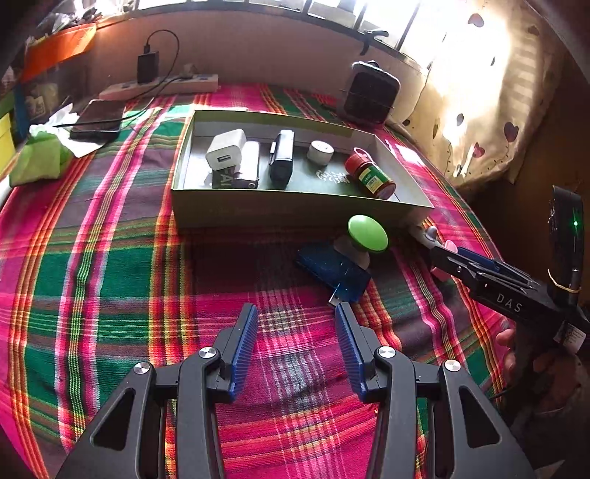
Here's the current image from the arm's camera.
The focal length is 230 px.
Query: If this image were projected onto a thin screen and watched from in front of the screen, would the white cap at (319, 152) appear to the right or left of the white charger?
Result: right
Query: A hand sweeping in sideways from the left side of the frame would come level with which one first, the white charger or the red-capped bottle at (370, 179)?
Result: the white charger
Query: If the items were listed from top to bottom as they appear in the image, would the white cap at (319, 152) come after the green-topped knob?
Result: no
